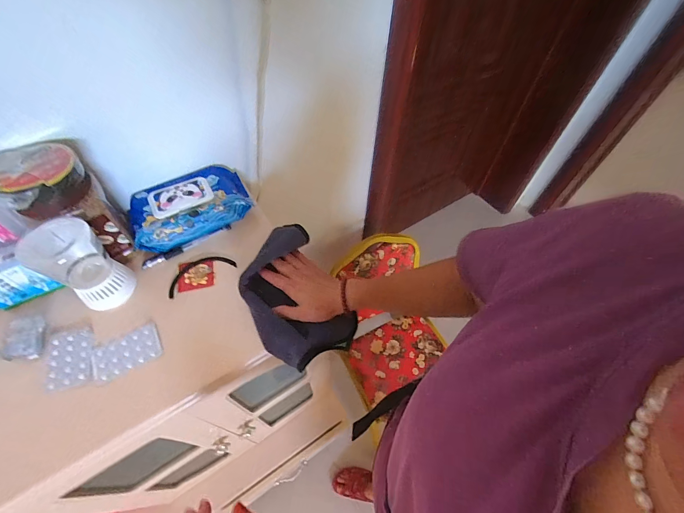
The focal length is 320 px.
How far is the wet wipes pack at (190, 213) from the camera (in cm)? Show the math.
Edges: (131, 229), (246, 187)
Real span ≈ 21.1 cm
Span in the image = √((246 − 131)² + (229 − 187)²) = 122 px
Depth = focal length × real span / span in the image = 320 × 21.1 / 122 = 55.3 cm
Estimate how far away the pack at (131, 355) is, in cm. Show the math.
Edges: (92, 368), (160, 337)
Real span ≈ 10.5 cm
Span in the image = √((160 − 92)² + (368 − 337)²) = 75 px
Depth = focal length × real span / span in the image = 320 × 10.5 / 75 = 44.8 cm
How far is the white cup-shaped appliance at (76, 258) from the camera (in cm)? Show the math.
Edges: (28, 232), (130, 298)
Real span ≈ 16.3 cm
Span in the image = √((130 − 28)² + (298 − 232)²) = 121 px
Depth = focal length × real span / span in the image = 320 × 16.3 / 121 = 43.1 cm
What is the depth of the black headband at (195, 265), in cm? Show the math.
Edges: (168, 295), (236, 262)
Real span ≈ 12.4 cm
Span in the image = √((236 − 168)² + (295 − 262)²) = 76 px
Depth = focal length × real span / span in the image = 320 × 12.4 / 76 = 52.2 cm
